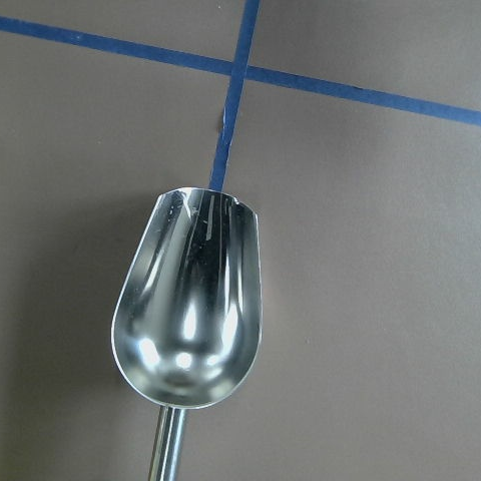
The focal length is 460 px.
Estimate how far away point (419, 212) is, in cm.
34.8
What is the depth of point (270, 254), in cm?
34.7
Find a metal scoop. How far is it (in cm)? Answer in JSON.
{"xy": [187, 320], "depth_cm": 31.7}
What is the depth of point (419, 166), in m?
0.346
